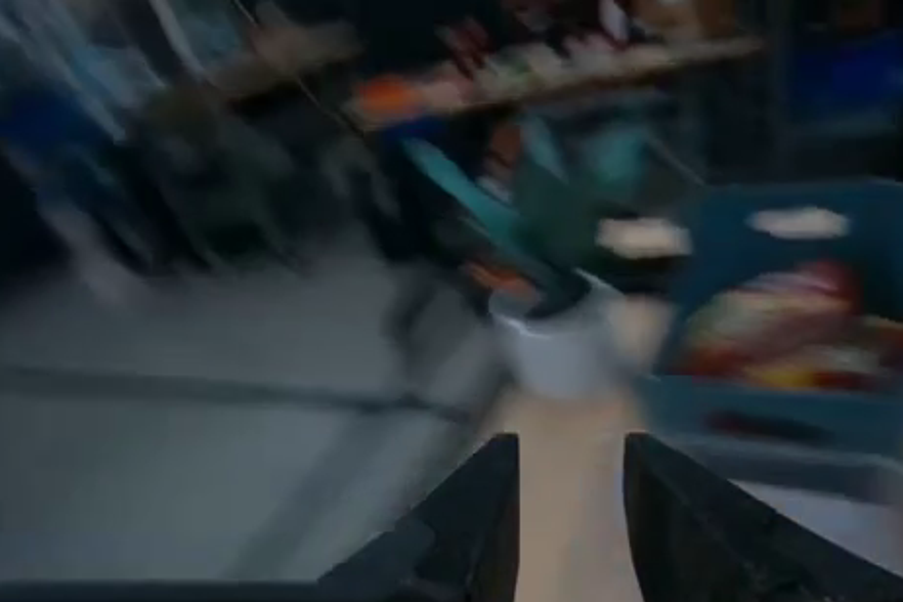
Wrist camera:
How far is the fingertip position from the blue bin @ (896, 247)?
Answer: ~17.5 inches
